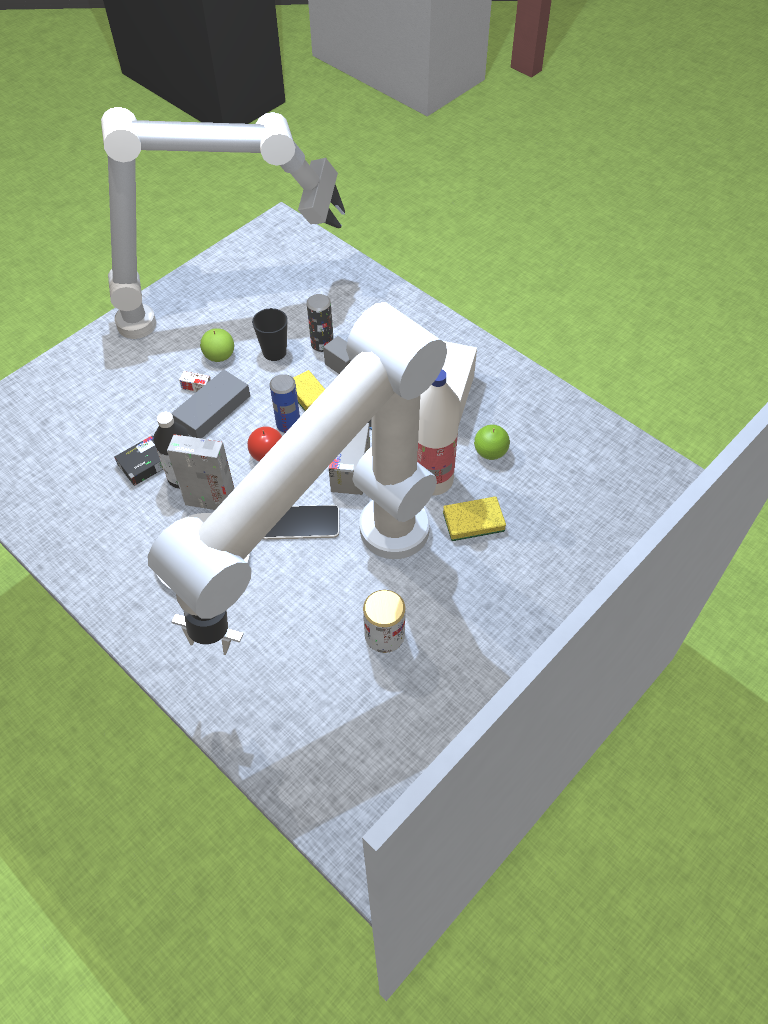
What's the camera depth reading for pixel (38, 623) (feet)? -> About 8.3 ft
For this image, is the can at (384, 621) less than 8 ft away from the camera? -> Yes
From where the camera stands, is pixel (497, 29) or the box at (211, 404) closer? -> The box at (211, 404)
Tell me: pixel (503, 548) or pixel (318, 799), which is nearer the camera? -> Pixel (318, 799)
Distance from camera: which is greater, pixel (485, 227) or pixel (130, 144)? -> Pixel (485, 227)
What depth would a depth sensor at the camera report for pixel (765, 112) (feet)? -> About 12.6 ft
